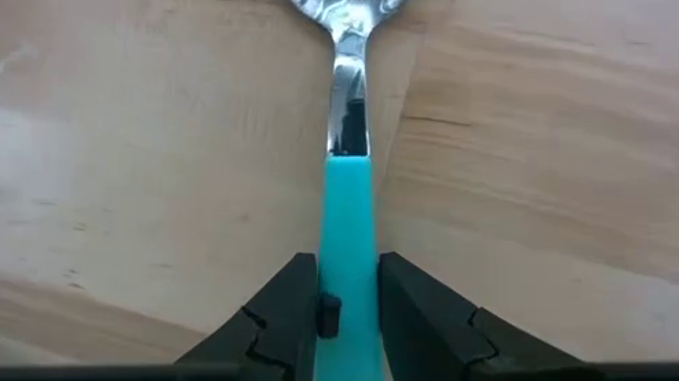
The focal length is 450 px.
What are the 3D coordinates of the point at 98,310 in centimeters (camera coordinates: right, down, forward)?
(-6.7, 3.3, 12.1)

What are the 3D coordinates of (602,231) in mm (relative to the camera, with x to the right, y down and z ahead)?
(62, 10, 109)

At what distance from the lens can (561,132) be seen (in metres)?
0.107

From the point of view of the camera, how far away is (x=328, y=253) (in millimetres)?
100

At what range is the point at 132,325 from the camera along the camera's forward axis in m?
0.120

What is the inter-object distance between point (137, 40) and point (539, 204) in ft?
0.350

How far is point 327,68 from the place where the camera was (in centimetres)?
10.8

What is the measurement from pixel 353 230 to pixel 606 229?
0.061m

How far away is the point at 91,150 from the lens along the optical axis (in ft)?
0.383

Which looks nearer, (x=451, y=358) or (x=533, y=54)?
(x=451, y=358)

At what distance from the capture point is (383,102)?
109 mm

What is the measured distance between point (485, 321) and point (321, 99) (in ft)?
0.206

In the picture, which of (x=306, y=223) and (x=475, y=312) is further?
(x=306, y=223)

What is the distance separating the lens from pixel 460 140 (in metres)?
0.109

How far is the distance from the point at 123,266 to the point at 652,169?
0.134 meters

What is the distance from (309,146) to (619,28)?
0.075 metres

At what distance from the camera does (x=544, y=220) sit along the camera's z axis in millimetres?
110

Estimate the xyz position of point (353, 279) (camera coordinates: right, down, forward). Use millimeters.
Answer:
(3, 20, 99)

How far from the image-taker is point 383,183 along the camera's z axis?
111 mm

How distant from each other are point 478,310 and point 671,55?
0.076 metres

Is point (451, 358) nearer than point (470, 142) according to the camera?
Yes
